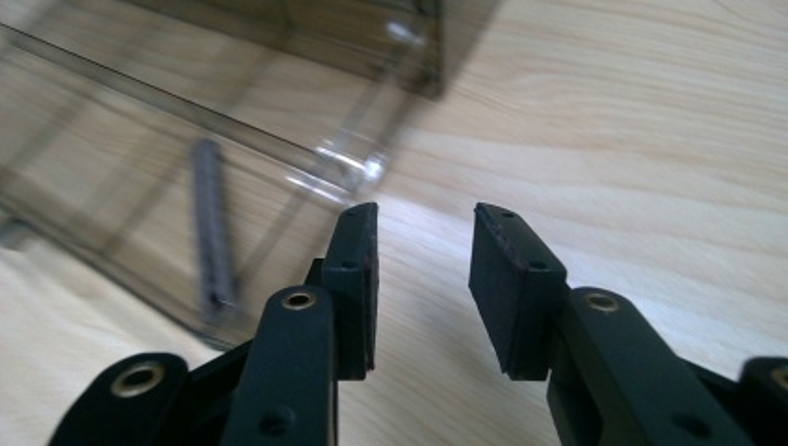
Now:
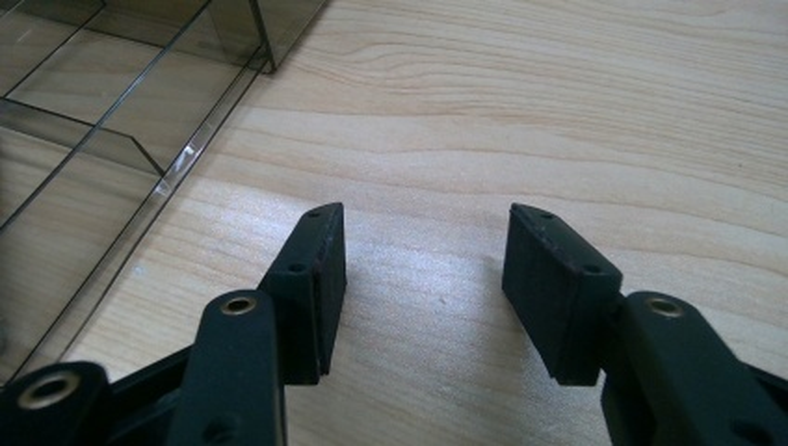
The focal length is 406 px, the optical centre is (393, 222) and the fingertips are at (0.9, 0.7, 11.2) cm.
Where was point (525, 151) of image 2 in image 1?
[678, 192]
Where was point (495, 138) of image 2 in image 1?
[648, 176]
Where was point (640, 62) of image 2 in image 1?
out of view
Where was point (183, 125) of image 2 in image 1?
[362, 143]
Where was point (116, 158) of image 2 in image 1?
[313, 172]
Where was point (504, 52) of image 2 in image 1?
[661, 85]
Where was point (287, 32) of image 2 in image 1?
[449, 57]
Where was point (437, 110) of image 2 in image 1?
[591, 144]
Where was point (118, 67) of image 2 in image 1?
[306, 87]
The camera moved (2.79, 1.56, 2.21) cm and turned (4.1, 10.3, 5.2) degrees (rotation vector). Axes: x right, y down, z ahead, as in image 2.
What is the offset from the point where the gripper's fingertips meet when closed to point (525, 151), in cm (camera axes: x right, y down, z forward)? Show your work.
Match in image 1: (678, 192)
Lens distortion: small
Corrected for the turn = (678, 192) rotated by (-4.1, -10.3, -5.2) degrees = (577, 203)
Shift in x = 577 − 525 = 52 px
Pixels from centre = 577 − 393 = 184 px
Depth = (focal length × move right − pixels from centre × move ahead) ÷ shift = (406 × 2.79 − 184 × 2.21) ÷ 52 = (1132.74 − 406.64) ÷ 52 = 726.1 ÷ 52 = 14.0 cm
Right of the camera = (x − centre x) × depth ÷ focal length = (525 − 393) × 14.0 ÷ 406 = 4.6 cm
Down from the camera = (y − centre y) × depth ÷ focal length = (151 − 222) × 14.0 ÷ 406 = -2.4 cm
Offset = (right, down, depth) − fingertips = (4.6, -2.4, 14.0) − (0.9, 0.7, 11.2) = (3.7, -3.1, 2.8) cm
Is that point where the fingertips would close? no
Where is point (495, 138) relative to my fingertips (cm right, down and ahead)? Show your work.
Match in image 1: (648, 176)
Lens distortion: small
Corrected for the turn = (648, 176) rotated by (-4.1, -10.3, -5.2) degrees = (551, 190)
Shift in x = 551 − 495 = 56 px
Pixels from centre = 551 − 393 = 158 px
Depth = (focal length × move right − pixels from centre × move ahead) ÷ shift = (406 × 2.79 − 158 × 2.21) ÷ 56 = (1132.74 − 349.18) ÷ 56 = 783.56 ÷ 56 = 14.0 cm
Right of the camera = (x − centre x) × depth ÷ focal length = (495 − 393) × 14.0 ÷ 406 = 3.5 cm
Down from the camera = (y − centre y) × depth ÷ focal length = (138 − 222) × 14.0 ÷ 406 = -2.9 cm
Offset = (right, down, depth) − fingertips = (3.5, -2.9, 14.0) − (0.9, 0.7, 11.2) = (2.6, -3.6, 2.8) cm
Is that point where the fingertips would close? no
